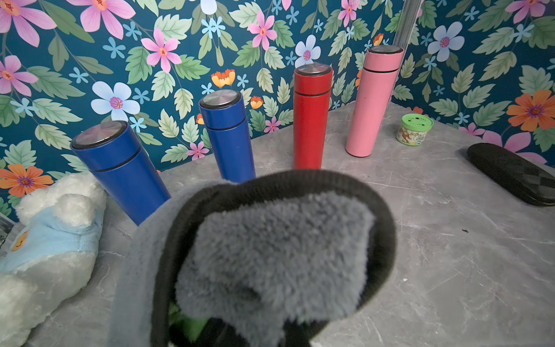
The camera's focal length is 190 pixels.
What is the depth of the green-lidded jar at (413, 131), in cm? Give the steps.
True span ≈ 8.2 cm
Endpoints: (409, 145), (420, 114)
Span in the image = sqrt((420 - 409)^2 + (145 - 114)^2) = 33 px
Depth = focal length * true span / span in the image = 190 * 8.2 / 33 = 47.2 cm
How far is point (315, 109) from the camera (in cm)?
34.0
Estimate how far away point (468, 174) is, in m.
0.427
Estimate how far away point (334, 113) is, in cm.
68.0
